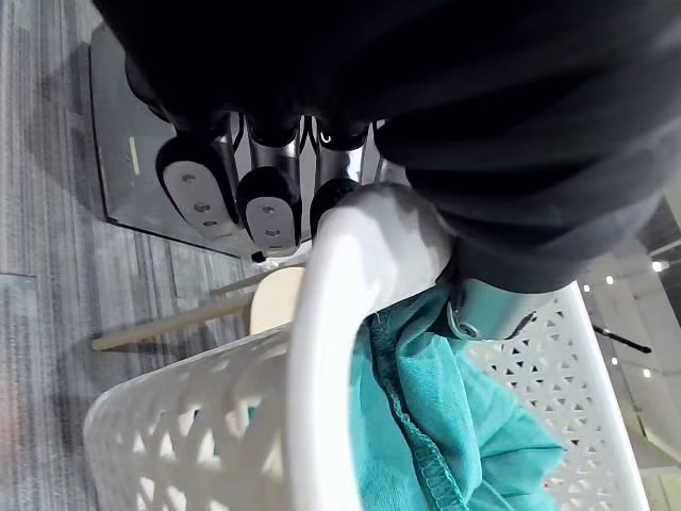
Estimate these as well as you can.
Q: Depth reading at the point at (309, 363)?
(A) 9.5 cm (B) 1.7 cm (C) 3.1 cm (D) 5.4 cm
A: (D)
Q: Determine whether the point at (164, 293) or the point at (536, 276) is closer to the camera.
(A) the point at (536, 276) (B) the point at (164, 293)
A: (A)
Q: From this vantage point, how far off is the point at (35, 134)?
(A) 116.0 cm (B) 196.9 cm (C) 68.3 cm (D) 40.2 cm
A: (C)
